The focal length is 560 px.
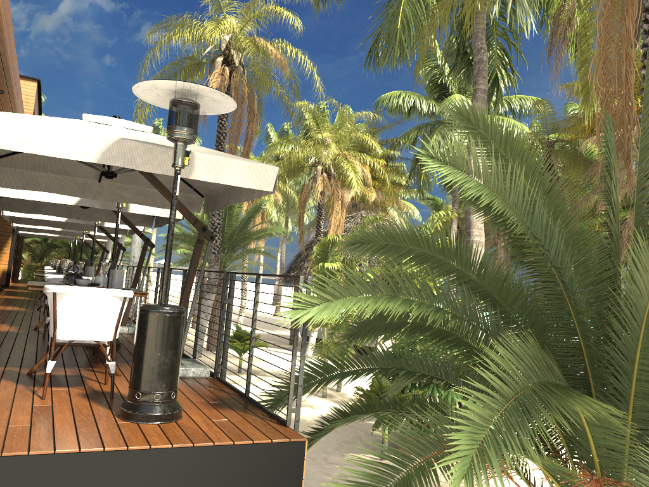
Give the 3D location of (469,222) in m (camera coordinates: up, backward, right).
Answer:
(0.20, -11.40, 2.94)

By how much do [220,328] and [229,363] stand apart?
13311 millimetres

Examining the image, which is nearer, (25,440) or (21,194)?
(25,440)

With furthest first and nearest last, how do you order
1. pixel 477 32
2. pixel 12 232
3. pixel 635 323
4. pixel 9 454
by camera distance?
1. pixel 12 232
2. pixel 477 32
3. pixel 635 323
4. pixel 9 454

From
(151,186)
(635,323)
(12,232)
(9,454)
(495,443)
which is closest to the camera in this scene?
(495,443)

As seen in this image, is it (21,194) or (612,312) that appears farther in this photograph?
(21,194)

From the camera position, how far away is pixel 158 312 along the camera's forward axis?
3567mm

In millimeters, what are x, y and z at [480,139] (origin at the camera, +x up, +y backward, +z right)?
(763, -4585, 1275)

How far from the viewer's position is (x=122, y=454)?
2.98 m

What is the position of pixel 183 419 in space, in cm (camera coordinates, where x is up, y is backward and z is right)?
(-121, -365, -92)

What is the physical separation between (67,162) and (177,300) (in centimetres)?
5166

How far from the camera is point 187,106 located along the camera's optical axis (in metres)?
3.75

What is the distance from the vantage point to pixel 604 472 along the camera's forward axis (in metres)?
3.71

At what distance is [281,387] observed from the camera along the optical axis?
441 centimetres

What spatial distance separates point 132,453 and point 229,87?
17.6 m

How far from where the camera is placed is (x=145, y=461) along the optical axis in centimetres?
303

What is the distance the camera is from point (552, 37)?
7154mm

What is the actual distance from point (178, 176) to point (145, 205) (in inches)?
113

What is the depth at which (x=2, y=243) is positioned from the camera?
18607 mm

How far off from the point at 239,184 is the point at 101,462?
2.26m

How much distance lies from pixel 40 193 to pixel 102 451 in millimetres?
4828

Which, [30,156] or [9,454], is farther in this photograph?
[30,156]

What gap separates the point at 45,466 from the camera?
9.24 ft
